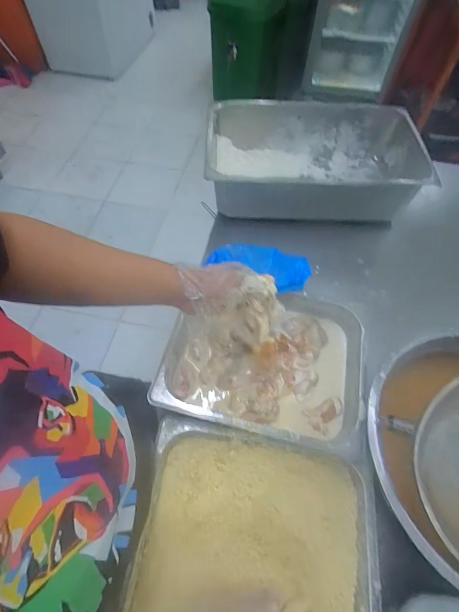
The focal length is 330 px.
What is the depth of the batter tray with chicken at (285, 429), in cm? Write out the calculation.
Endpoints: (147, 395), (362, 394)
True size ≈ 37.1 cm
Size in pixels = √((362 − 147)² + (395 − 394)²) = 215 px
Distance from the camera = focal length × true size ÷ size in pixels = 330 × 37.1 ÷ 215 = 56.9 cm
